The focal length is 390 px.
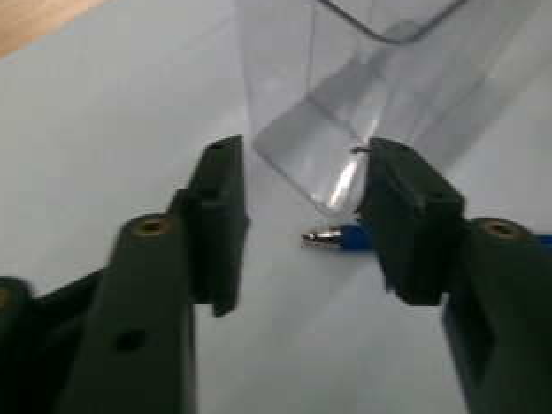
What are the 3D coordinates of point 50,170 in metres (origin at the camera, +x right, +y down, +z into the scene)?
(-0.110, -0.018, 0.188)

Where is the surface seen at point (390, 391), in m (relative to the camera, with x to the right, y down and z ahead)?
(0.044, 0.071, 0.146)

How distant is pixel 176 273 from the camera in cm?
6.7

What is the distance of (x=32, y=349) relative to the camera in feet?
0.201

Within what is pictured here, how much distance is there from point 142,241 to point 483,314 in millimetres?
65

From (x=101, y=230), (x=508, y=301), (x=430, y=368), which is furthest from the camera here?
(x=101, y=230)

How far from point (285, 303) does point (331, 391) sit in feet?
0.124

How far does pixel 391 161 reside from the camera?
98mm

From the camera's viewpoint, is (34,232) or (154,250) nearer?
(154,250)

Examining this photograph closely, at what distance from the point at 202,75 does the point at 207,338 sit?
0.457 ft

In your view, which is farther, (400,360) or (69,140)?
(69,140)

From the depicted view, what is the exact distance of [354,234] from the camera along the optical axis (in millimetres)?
163

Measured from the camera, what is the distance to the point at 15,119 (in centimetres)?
20.1

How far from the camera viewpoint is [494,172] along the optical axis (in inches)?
7.27

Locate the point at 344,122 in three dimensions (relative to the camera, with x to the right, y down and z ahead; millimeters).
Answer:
(35, -44, 198)

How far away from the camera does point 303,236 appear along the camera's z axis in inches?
6.52

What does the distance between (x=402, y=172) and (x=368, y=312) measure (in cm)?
8.5

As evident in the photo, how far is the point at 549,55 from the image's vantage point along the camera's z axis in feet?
0.706

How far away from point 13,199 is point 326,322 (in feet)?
0.512

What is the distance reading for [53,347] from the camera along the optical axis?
0.210 feet

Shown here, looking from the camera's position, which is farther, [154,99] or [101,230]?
[154,99]

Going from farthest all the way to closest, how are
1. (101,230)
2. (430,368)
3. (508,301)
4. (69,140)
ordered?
(69,140) → (101,230) → (430,368) → (508,301)

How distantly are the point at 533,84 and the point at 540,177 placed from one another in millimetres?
60
